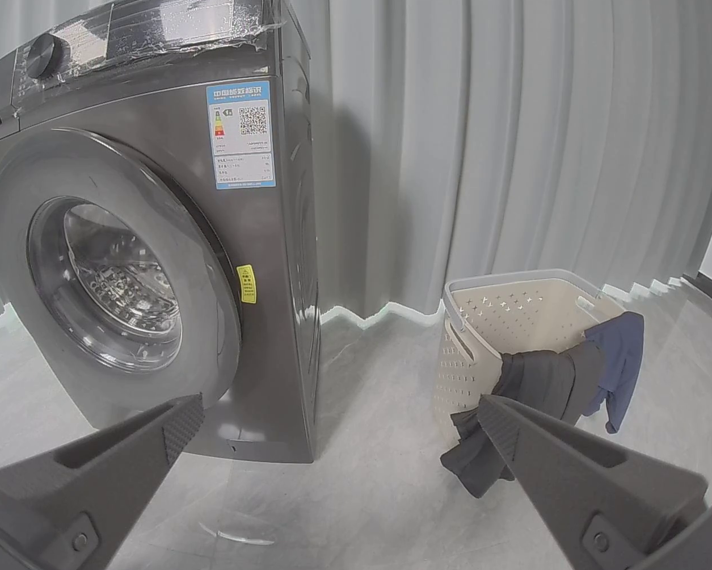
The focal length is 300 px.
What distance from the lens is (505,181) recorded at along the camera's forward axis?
0.843m

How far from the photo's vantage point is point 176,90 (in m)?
0.227

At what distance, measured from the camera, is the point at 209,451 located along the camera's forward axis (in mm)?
565

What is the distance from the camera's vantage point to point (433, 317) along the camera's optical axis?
1.056m

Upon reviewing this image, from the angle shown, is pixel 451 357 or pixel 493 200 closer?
pixel 451 357

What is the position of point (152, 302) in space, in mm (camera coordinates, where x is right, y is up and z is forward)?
(-343, -38, 437)

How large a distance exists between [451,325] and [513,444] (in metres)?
0.514

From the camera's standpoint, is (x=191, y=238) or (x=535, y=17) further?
(x=535, y=17)

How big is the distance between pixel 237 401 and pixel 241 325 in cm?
17.2

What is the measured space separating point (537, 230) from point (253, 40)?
1021mm

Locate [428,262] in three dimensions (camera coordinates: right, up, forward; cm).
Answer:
(23.8, 7.2, 96.5)

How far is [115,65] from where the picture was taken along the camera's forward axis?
7.73 inches

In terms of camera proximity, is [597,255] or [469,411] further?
[597,255]

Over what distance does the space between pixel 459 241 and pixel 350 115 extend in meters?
0.543

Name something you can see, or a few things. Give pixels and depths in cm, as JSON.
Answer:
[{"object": "basket", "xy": [514, 325], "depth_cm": 71.7}]

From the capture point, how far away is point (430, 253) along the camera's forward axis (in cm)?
94.7

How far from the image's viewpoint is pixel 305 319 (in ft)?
1.597

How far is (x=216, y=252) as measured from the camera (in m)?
0.321
